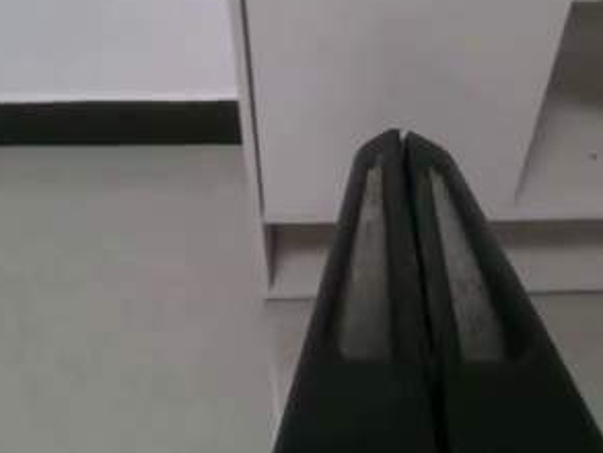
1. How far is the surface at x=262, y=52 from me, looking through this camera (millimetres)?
484
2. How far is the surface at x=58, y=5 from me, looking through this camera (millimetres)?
755
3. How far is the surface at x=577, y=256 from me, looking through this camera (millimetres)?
747
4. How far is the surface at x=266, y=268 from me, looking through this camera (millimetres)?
678
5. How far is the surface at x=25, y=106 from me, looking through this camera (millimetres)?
847
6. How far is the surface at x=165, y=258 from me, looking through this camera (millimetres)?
776
